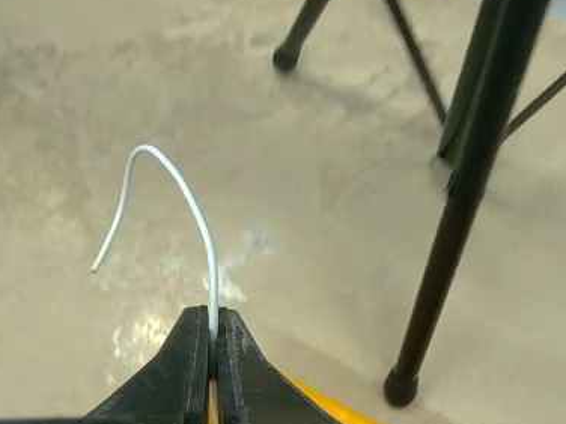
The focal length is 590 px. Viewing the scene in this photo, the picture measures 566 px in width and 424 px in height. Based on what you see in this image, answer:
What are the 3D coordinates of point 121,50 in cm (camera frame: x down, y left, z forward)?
(-13.3, 13.4, 48.6)

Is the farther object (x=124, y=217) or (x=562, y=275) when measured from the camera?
(x=124, y=217)

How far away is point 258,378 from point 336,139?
1.136 ft

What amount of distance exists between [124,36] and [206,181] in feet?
0.525

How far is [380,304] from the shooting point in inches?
14.83

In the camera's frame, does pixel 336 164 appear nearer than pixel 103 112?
Yes

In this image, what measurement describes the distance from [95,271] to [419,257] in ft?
0.715

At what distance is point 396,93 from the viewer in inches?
17.38

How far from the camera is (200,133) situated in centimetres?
44.3

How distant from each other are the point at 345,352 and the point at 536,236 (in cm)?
14.1

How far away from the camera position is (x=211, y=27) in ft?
1.592

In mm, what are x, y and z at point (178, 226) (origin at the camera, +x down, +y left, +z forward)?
(10, 74, 412)

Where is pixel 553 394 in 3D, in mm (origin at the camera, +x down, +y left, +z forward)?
(104, -153, 346)

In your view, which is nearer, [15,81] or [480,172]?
[480,172]

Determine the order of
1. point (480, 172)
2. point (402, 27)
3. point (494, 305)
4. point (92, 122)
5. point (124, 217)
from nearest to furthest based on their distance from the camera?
point (480, 172) < point (402, 27) < point (494, 305) < point (124, 217) < point (92, 122)

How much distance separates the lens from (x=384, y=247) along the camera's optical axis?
15.45 inches

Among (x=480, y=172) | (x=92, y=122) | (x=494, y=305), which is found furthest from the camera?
(x=92, y=122)

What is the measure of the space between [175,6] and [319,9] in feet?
0.590

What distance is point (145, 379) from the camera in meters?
0.093

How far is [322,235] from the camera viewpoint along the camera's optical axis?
400 millimetres

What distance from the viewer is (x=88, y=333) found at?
0.384m

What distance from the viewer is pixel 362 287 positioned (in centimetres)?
38.2

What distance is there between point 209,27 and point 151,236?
0.185m
